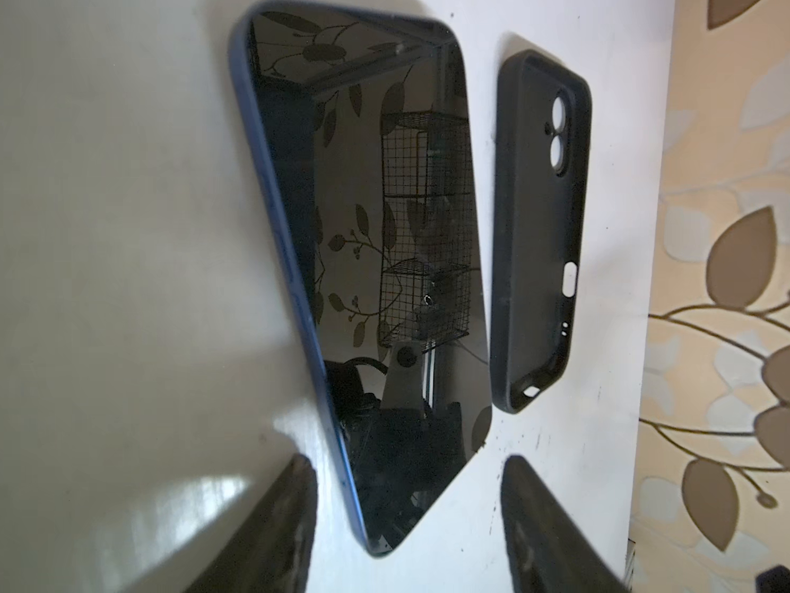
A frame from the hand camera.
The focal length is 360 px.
- In camera terms, does the TCP go up or down to point at the phone @ <349, 80>?
= up
- In camera terms, does the TCP go up or down to point at the black case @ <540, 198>?
= up
- Along the viewing direction, how far away is the black case? Use inches. Round it. Just the number.
= 7
